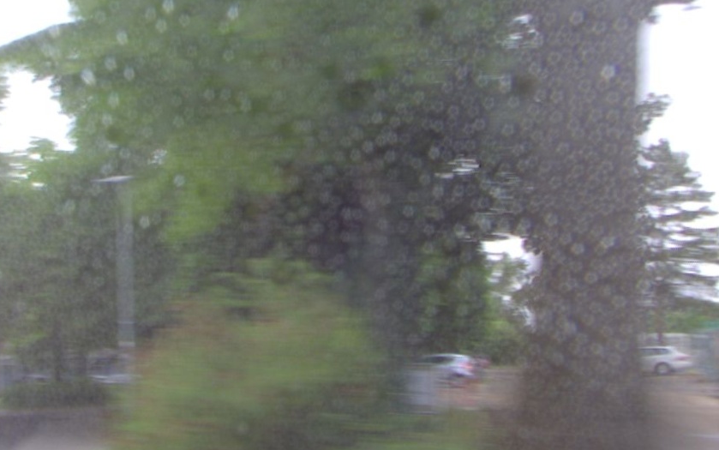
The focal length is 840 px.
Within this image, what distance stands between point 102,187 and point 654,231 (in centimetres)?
1574

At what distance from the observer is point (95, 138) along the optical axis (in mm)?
2925

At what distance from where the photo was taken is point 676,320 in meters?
2.82

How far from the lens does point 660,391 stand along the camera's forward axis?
272 centimetres

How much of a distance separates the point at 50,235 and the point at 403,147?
15.6m

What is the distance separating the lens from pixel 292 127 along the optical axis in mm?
3621

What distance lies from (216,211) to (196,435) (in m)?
1.72

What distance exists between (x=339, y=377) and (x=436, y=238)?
1202 centimetres

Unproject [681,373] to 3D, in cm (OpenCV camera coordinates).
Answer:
(97, 45, 275)

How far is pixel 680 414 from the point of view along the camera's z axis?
2.70 meters

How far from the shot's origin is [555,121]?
9.70 feet

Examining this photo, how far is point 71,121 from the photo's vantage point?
3.27 metres

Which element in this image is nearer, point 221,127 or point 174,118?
point 174,118

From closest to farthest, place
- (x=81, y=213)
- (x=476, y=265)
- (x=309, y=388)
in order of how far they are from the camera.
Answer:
(x=309, y=388) → (x=81, y=213) → (x=476, y=265)

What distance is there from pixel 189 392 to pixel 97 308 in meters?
12.3

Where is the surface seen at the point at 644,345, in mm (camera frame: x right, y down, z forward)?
(859, 364, 2745)

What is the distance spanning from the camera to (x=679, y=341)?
266 centimetres

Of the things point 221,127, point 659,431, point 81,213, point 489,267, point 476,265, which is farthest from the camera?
point 489,267

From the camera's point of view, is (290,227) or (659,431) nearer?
(659,431)

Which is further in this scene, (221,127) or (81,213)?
(81,213)

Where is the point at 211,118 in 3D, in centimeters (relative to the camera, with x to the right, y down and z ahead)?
(-55, -37, 310)

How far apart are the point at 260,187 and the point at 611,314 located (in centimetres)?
169

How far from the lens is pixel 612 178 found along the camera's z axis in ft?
9.34
